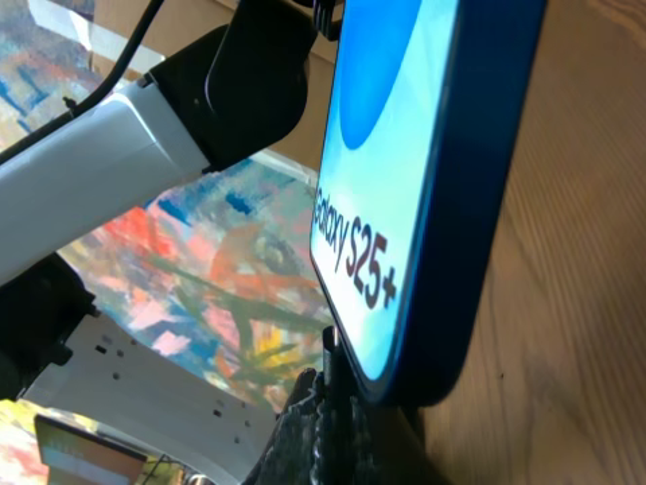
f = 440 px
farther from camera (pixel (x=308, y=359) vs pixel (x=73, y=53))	pixel (x=308, y=359)
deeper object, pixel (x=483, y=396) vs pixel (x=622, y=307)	pixel (x=483, y=396)
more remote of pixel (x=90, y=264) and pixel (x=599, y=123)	pixel (x=90, y=264)
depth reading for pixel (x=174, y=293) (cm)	118
